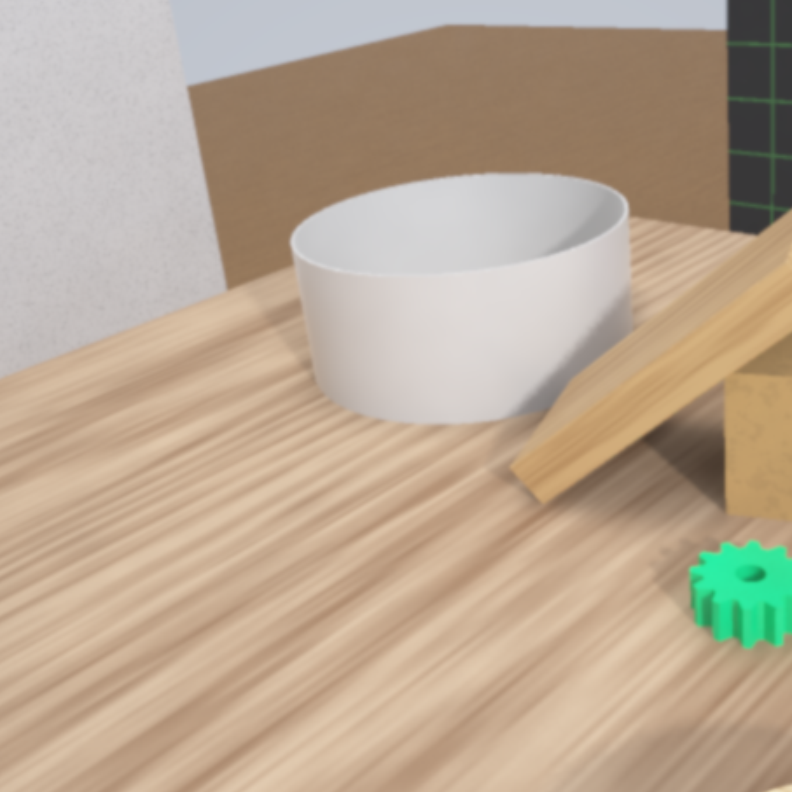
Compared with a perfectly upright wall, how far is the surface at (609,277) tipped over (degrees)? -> 0
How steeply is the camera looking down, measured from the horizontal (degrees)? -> 25
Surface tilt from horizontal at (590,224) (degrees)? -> 90
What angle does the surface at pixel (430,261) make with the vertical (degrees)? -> 1
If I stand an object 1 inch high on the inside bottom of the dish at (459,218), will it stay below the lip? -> Yes.
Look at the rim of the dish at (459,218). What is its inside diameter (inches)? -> 5
